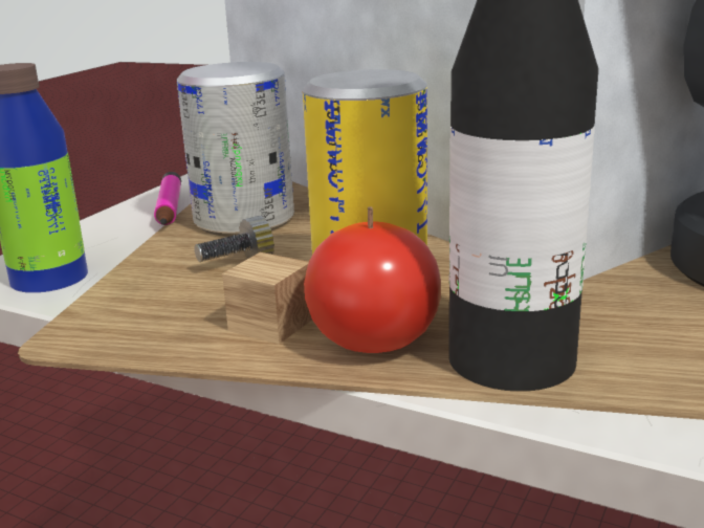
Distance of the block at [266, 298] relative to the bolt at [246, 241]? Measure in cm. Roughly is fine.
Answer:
11 cm
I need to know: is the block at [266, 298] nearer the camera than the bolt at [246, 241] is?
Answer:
Yes
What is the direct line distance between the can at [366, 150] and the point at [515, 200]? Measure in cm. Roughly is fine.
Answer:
10 cm
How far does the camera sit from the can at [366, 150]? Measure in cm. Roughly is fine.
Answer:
42 cm
